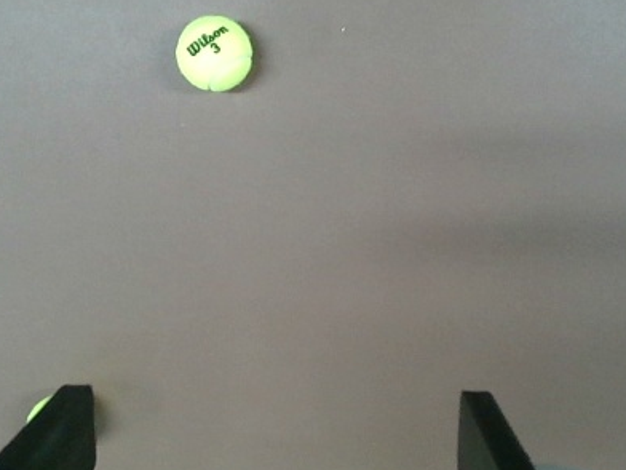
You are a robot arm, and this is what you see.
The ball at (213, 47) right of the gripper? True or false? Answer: False
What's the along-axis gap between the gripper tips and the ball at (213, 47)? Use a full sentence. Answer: Only counting the approach direction, the ball at (213, 47) is forward of the fingertip plane by 39.4 centimeters.
